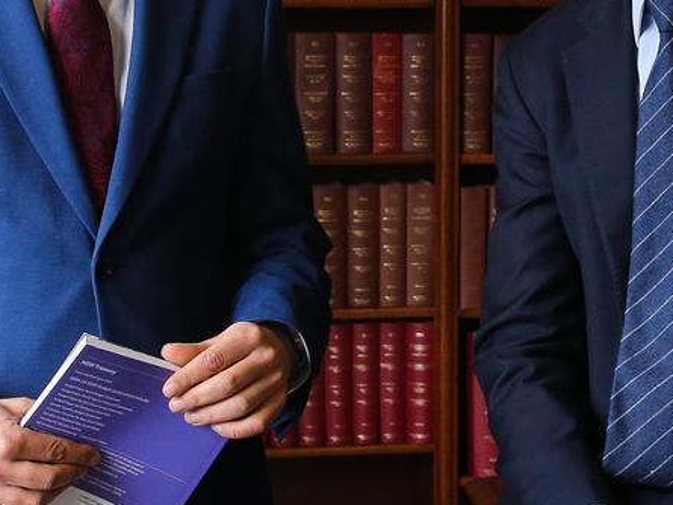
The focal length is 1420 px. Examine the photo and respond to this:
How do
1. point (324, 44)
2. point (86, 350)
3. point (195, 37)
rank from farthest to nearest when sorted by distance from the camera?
point (324, 44)
point (195, 37)
point (86, 350)

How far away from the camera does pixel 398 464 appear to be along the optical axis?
3.71 metres

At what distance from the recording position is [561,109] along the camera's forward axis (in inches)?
64.3

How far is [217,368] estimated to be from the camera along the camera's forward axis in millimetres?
1340

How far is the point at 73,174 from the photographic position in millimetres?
1367

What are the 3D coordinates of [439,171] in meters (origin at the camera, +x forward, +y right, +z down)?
(3.39, 0.25, -0.19)

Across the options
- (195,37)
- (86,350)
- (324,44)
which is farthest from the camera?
(324,44)

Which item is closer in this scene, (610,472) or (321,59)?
(610,472)

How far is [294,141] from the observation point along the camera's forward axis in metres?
1.58

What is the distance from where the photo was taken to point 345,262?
3.43 metres

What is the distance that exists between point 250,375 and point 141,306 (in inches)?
5.2

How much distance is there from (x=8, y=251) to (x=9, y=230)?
0.02 metres

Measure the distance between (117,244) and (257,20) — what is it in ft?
1.04

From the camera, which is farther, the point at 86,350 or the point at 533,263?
the point at 533,263

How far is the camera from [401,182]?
3.51 meters

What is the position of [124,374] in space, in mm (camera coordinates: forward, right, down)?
(1280, -187, 107)

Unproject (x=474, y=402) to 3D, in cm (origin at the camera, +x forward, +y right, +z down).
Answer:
(350, 34, 37)

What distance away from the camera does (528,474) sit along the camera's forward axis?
59.9 inches

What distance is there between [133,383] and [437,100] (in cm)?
219

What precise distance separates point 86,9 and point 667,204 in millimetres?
639

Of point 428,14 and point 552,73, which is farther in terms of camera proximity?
point 428,14

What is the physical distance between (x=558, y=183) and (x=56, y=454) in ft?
2.15

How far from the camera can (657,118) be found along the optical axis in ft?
5.01
